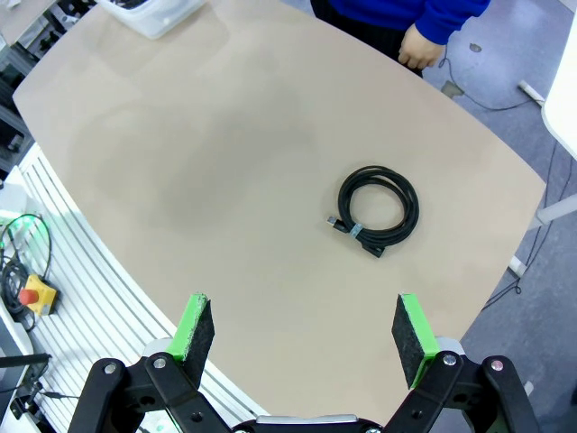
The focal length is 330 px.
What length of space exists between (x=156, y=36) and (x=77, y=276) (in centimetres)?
58.5

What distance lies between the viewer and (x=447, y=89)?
1480 millimetres

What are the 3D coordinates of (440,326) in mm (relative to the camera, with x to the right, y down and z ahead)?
(225, 155, 441)

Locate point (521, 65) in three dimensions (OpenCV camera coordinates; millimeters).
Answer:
(1410, -956, 1479)

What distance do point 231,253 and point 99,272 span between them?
392 mm

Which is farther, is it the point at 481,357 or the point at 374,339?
the point at 481,357

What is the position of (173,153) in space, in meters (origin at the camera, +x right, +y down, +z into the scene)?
(-0.204, -0.120, 0.543)

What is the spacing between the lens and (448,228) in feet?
1.55

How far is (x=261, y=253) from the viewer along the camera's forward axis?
0.49 metres

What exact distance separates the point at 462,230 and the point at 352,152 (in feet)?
0.71

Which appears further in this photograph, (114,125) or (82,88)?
(82,88)

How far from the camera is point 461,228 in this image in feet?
1.54

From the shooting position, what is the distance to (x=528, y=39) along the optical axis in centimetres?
152.0

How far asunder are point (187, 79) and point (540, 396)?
6.213 feet

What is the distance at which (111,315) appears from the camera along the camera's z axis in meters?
0.64

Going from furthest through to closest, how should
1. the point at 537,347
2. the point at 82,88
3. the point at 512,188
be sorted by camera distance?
the point at 537,347
the point at 82,88
the point at 512,188

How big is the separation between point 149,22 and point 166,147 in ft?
0.97

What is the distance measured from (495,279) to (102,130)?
30.36 inches

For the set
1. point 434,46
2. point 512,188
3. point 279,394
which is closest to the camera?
point 279,394

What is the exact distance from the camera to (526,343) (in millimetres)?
1175

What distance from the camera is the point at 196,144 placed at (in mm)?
543

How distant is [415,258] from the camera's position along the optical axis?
0.47 meters

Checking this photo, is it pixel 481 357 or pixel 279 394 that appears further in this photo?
pixel 481 357
